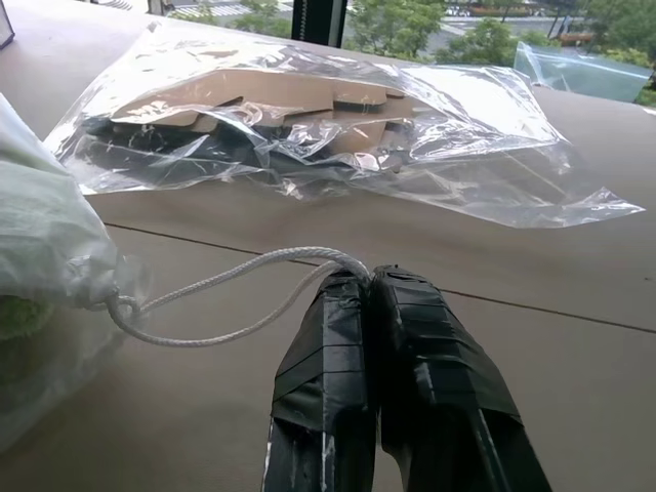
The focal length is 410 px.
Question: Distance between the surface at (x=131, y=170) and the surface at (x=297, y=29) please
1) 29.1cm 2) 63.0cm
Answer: 2) 63.0cm

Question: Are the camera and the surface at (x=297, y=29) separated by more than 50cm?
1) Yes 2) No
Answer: 1) Yes

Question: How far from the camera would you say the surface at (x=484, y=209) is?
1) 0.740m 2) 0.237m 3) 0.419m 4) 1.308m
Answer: 2) 0.237m

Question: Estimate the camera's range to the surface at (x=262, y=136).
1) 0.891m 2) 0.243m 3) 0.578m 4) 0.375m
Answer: 2) 0.243m

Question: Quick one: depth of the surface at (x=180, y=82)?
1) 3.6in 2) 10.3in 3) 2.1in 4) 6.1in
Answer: 2) 10.3in

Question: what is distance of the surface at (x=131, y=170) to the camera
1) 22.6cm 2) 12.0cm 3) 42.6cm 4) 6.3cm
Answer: 1) 22.6cm

